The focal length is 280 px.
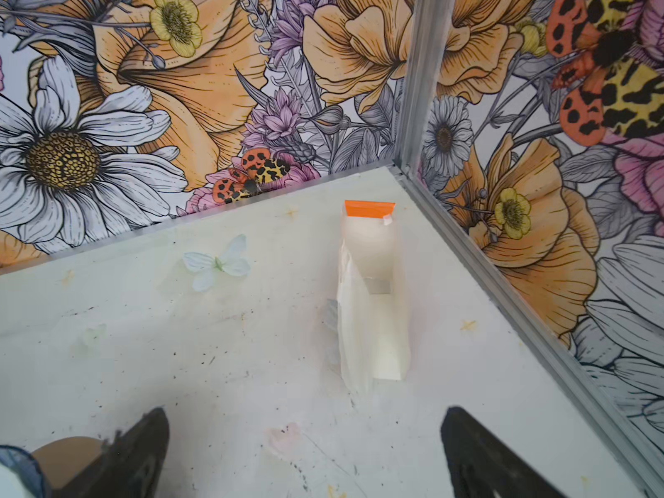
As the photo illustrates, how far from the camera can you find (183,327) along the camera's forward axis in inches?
13.86

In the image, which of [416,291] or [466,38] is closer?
[416,291]

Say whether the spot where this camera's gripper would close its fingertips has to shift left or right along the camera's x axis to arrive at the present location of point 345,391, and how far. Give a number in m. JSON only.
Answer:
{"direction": "right", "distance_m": 0.023}

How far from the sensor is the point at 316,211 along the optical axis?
1.582 ft

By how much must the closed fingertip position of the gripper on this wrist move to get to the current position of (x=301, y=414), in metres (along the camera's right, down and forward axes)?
(-0.023, 0.110, 0.196)

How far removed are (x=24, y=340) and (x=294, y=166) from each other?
48.5 centimetres

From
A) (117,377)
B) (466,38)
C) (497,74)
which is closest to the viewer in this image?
(117,377)

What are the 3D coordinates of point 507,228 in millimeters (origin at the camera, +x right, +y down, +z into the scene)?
(243, -26, 417)

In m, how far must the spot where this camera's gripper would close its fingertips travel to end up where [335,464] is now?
0.22

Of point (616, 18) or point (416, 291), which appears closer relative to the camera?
point (616, 18)

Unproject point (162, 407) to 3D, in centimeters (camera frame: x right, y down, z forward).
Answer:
(-19.3, 16.8, 29.1)

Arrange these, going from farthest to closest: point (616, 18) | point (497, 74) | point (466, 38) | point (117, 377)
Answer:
point (466, 38), point (497, 74), point (117, 377), point (616, 18)

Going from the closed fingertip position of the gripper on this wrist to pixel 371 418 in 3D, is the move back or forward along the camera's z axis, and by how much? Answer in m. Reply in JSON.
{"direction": "forward", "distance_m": 0.193}

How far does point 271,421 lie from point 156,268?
0.29 m

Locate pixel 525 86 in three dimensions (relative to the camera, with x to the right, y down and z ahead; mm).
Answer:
(217, -171, 348)

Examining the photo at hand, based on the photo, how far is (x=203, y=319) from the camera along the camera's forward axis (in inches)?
14.11

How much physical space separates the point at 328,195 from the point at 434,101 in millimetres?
227

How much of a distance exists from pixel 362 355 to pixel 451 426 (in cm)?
18.0

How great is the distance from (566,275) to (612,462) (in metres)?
0.17

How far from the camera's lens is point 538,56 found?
32.8 cm

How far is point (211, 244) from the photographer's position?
44.4 cm

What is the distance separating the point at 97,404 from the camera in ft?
0.96

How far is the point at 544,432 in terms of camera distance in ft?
0.91

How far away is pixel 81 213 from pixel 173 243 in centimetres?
17.1

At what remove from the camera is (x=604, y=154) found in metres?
0.29

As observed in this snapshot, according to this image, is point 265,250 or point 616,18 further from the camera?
point 265,250

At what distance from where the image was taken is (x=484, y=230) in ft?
1.51
